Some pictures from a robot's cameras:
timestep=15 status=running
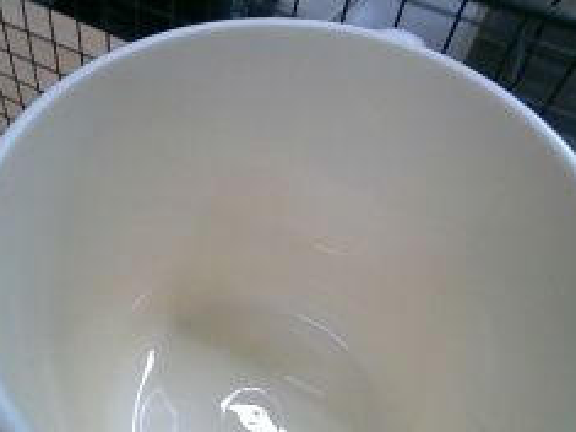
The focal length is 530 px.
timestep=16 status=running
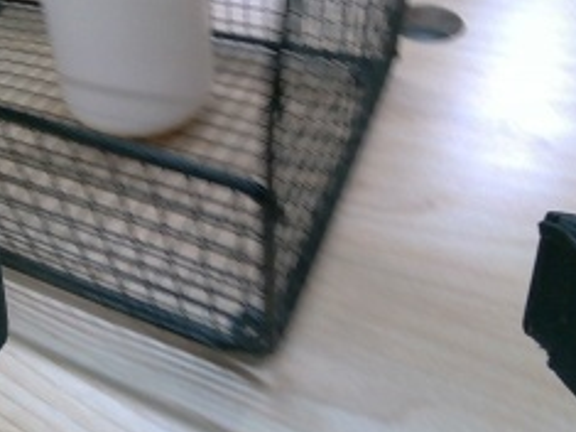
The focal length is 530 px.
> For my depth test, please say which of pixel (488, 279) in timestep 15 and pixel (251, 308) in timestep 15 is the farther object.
pixel (251, 308) in timestep 15
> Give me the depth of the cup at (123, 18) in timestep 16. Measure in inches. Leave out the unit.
8.7
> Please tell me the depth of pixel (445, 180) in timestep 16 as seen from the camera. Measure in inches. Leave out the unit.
10.6
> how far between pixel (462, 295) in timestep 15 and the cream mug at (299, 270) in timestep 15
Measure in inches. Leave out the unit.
1.6
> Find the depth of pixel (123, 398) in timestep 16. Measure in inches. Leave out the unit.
7.7
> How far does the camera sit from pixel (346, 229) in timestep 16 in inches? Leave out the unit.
9.8
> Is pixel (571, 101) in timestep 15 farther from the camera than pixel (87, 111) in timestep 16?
yes
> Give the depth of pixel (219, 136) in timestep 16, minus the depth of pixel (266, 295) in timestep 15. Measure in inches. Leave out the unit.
6.1
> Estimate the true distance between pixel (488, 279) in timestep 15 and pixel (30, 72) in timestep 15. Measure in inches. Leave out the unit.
13.4
